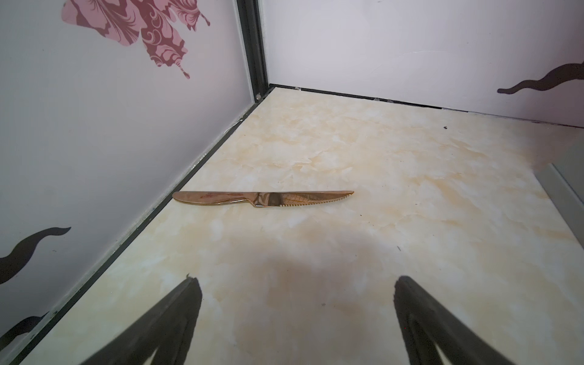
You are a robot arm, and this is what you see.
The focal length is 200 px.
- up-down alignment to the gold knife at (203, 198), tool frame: 5 centimeters down
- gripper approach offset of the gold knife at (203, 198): 15 centimeters
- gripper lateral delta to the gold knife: 11 centimeters left
